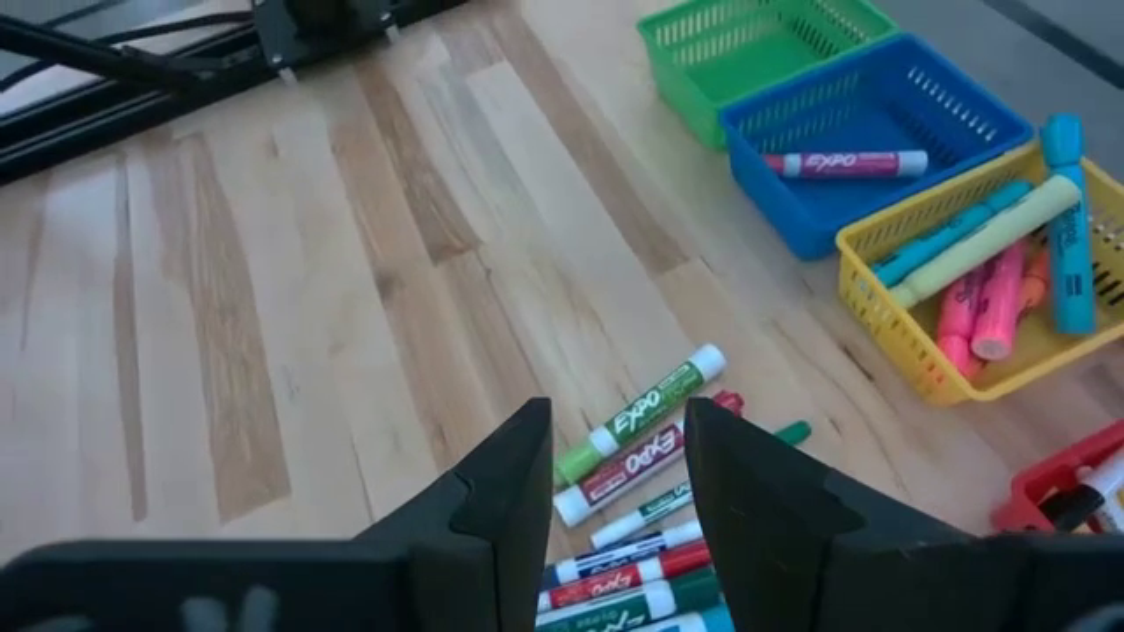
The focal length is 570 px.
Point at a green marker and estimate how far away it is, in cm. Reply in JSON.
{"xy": [705, 366], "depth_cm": 33.6}
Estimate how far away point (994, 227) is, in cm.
31.5
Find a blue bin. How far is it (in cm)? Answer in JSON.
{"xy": [884, 102], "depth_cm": 41.8}
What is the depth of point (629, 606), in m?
0.283
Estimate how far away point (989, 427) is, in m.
0.316
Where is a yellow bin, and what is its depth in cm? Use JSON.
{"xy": [903, 330], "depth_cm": 30.5}
